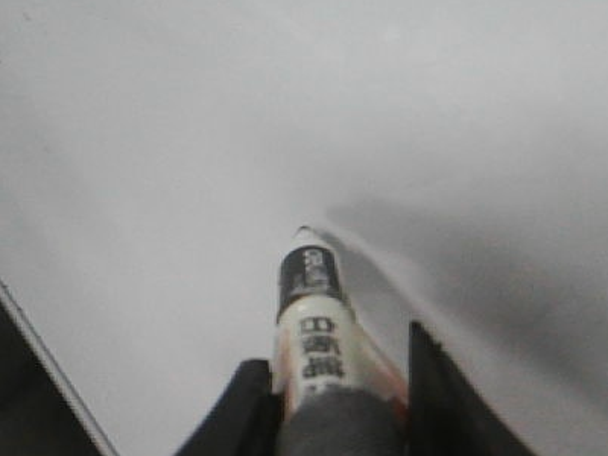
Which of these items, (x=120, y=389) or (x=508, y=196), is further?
(x=120, y=389)

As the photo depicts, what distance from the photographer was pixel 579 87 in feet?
0.495

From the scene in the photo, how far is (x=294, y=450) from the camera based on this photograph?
94mm

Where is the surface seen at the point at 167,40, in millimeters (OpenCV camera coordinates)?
(-43, -60, 240)

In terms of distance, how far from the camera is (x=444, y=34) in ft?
0.543

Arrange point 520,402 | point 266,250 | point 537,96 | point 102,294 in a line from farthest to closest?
point 102,294 > point 266,250 > point 520,402 > point 537,96

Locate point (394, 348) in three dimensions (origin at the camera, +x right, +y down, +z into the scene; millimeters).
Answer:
(27, 36, 222)

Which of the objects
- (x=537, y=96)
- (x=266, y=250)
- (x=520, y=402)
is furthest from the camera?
(x=266, y=250)

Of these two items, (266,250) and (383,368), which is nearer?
(383,368)

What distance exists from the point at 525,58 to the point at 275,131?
0.084 m

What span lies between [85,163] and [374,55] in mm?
173

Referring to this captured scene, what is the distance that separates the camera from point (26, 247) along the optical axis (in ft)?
1.328

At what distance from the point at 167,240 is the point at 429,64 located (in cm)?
14.9

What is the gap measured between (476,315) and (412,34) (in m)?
0.074

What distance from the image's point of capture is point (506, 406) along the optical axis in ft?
0.649

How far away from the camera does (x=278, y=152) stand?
22.1cm

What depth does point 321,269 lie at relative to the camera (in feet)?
0.504

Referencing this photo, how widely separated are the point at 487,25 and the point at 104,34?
0.512 ft

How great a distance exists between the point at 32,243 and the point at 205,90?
20.1 cm

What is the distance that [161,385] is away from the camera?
33.9cm

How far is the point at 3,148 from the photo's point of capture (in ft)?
1.235

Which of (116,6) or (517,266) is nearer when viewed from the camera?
(517,266)

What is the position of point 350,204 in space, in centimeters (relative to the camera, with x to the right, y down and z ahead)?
(1.3, -0.7, 20.8)
